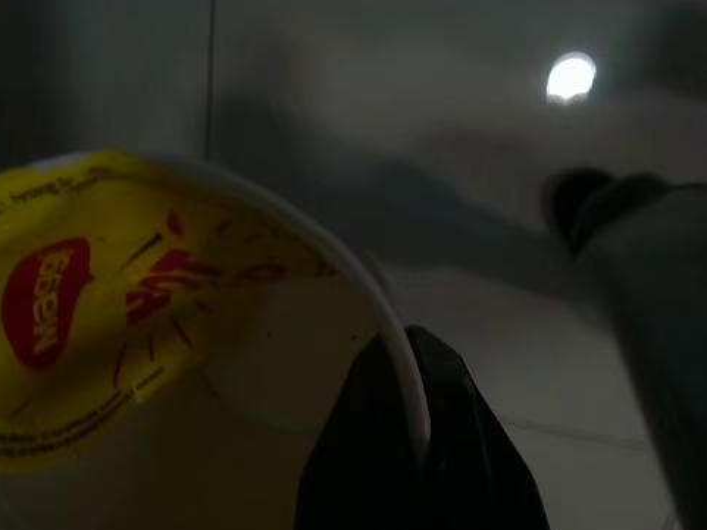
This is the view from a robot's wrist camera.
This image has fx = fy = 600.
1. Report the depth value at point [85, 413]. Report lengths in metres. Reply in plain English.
The range from the camera to point [85, 413] is 0.09 m.
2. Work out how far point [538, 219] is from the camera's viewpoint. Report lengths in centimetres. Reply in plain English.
The range from the camera to point [538, 219] is 63 cm.
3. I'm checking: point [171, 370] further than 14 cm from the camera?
No.
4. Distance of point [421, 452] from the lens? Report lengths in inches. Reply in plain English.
In camera coordinates, point [421, 452] has a depth of 3 in.
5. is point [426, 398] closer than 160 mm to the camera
Yes.
